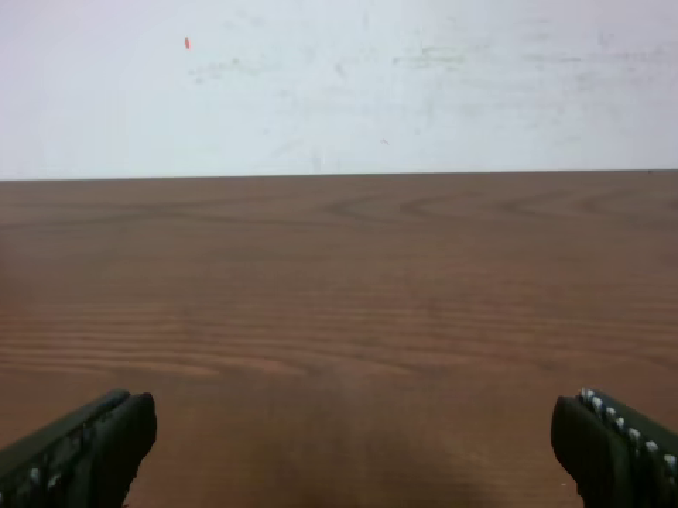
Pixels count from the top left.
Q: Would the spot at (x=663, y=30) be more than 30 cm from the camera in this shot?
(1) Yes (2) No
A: 1
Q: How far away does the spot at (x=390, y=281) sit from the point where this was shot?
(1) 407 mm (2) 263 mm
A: 1
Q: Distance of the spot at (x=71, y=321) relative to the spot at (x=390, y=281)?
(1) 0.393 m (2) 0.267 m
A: 2
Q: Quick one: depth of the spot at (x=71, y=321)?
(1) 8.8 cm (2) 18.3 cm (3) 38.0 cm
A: 3
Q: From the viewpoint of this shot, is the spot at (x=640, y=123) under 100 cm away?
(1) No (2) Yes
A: 2
